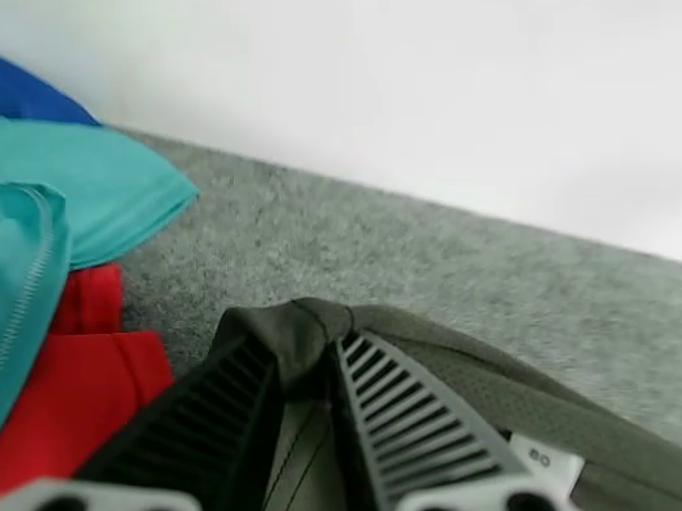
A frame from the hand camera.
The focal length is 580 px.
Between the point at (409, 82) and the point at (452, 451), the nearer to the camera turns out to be the point at (452, 451).
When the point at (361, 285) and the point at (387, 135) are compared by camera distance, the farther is the point at (387, 135).
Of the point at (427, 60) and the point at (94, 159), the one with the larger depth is the point at (427, 60).
